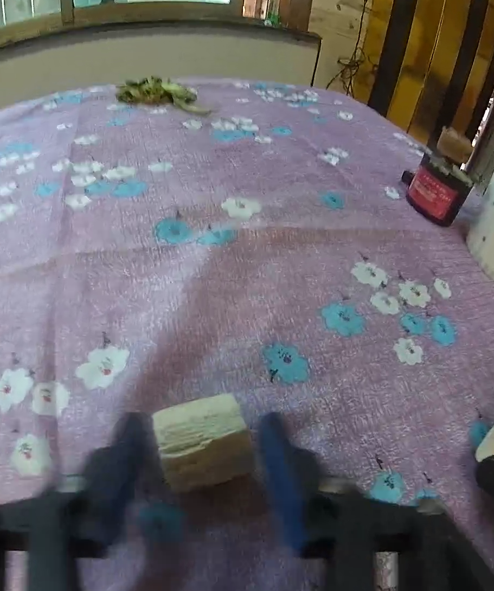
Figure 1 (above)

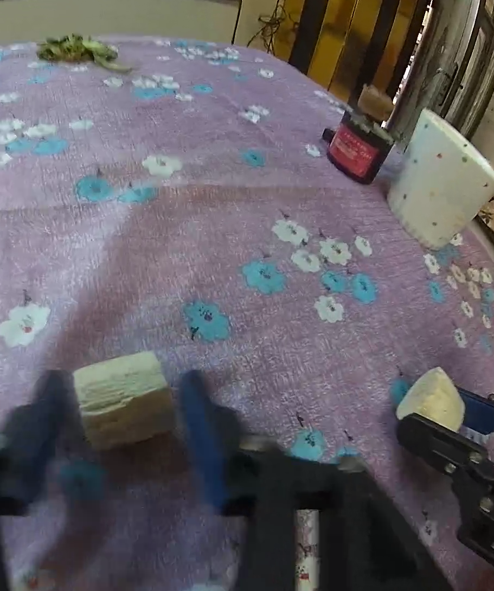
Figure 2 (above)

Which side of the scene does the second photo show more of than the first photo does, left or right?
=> Right
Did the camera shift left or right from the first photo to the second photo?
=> Right
